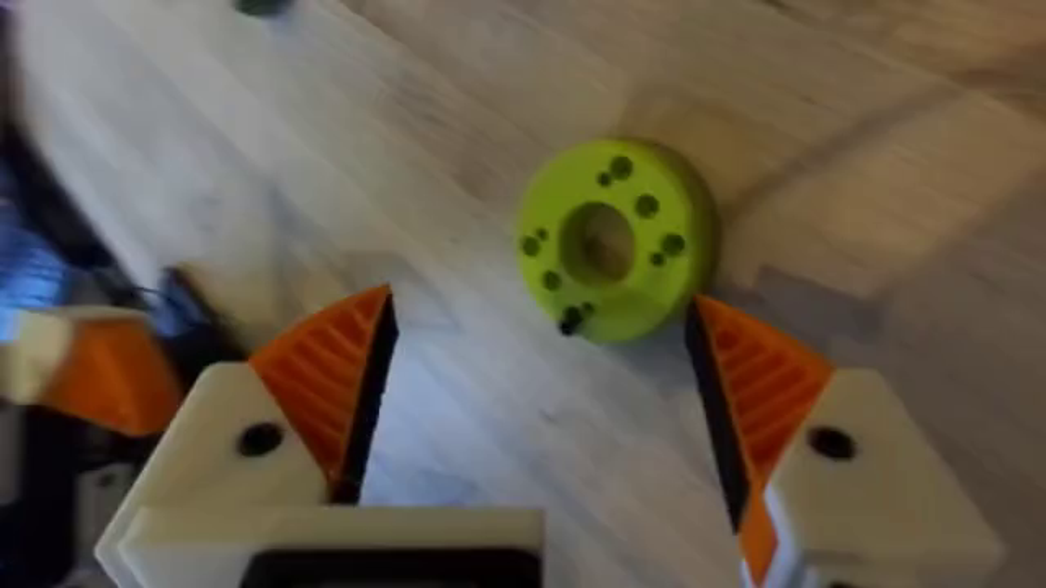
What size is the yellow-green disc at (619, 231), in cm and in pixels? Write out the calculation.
Actual span ≈ 8.9 cm
Endpoints: (538, 301), (692, 170)
Span in the image = √((692 − 538)² + (301 − 170)²) = 202 px
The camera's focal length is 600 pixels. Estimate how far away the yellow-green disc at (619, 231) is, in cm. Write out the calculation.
Distance from the camera = focal length × actual span / span in the image = 600 × 8.9 / 202 = 26.4 cm
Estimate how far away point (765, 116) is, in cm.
22.2
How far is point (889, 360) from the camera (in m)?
0.214
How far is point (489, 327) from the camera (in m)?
0.325
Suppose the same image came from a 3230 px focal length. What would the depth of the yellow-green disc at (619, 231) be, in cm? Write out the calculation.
Distance from the camera = focal length × actual span / span in the image = 3230 × 8.9 / 202 = 142.3 cm
